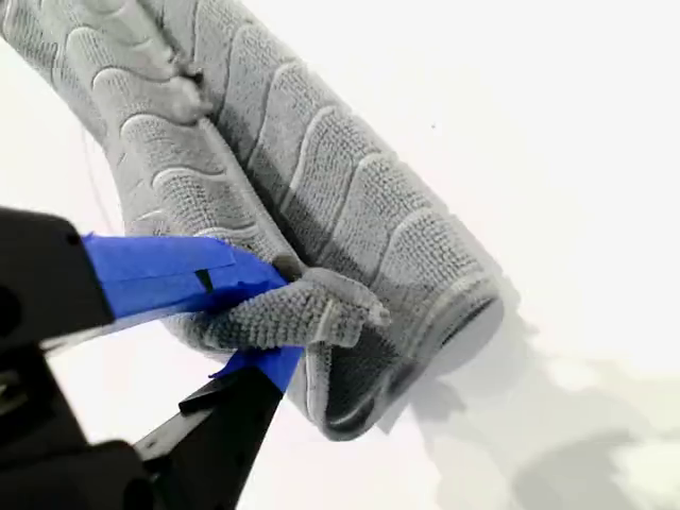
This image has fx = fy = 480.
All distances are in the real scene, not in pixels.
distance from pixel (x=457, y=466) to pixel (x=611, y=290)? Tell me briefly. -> roughly 3.2 inches
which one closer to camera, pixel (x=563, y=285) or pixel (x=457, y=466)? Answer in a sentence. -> Pixel (x=563, y=285) is closer to the camera.
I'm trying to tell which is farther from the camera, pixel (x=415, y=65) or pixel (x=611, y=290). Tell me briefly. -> Looks like pixel (x=415, y=65).
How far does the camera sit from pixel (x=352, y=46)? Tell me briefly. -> Estimated at 6.4 inches.
